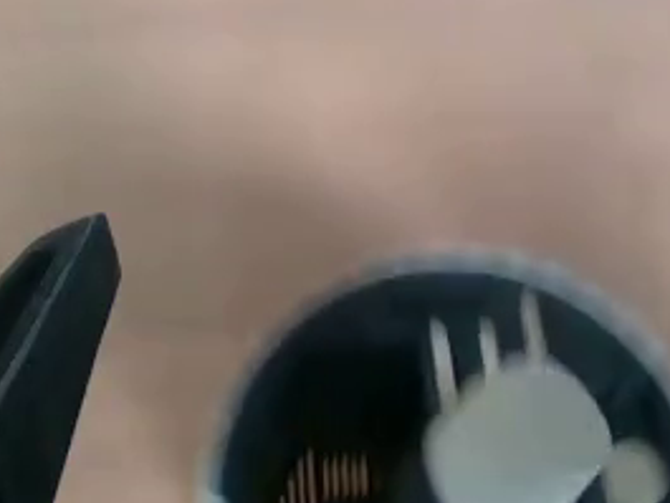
Input: Depth reading at the point at (175, 296)? Answer in millimeters.
Output: About 452 mm
Input: the depth at the point at (102, 436)? Answer in millimeters.
Output: About 422 mm
Input: How far is the point at (135, 155) from where the picture was taken? Answer in millimeters.
Output: About 493 mm
Input: how about the point at (415, 24), is it farther than 300 mm from the camera
True or false?
Output: True
Input: Please give distance of the point at (102, 436) from the point at (249, 44). Answer in millimeters.
Output: About 257 mm
Input: Please tell me the depth of the point at (249, 44) as seen from the camera. Answer in millimeters.
Output: About 527 mm
Input: Is the point at (423, 94) more distant from the camera than 300 mm? True or false?
Output: True
Input: Say how far the point at (423, 94) is from the point at (509, 56). Answer in millimeters.
Output: About 65 mm
